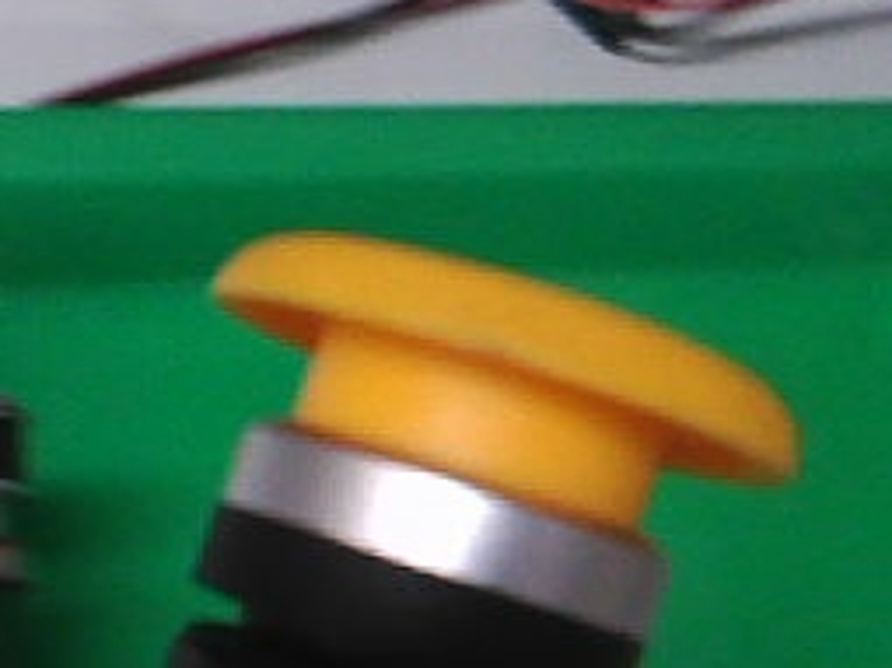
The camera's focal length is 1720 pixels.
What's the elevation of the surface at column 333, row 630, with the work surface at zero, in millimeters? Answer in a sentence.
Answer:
Its height is 205 millimeters.
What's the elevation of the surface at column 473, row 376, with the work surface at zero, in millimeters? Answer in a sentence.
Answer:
It's 207 millimeters up.
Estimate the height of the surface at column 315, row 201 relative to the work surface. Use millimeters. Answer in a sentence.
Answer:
It's 26 millimeters up.
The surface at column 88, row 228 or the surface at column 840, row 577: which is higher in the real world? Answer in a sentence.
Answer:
The surface at column 88, row 228 is higher.
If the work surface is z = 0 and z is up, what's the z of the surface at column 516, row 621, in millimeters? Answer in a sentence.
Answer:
Its height is 209 millimeters.
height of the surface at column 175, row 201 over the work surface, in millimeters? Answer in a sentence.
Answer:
It's 26 millimeters up.
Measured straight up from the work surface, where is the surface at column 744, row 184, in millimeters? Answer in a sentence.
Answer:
Its height is 29 millimeters.
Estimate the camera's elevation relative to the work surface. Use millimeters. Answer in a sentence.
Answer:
It's 301 millimeters up.
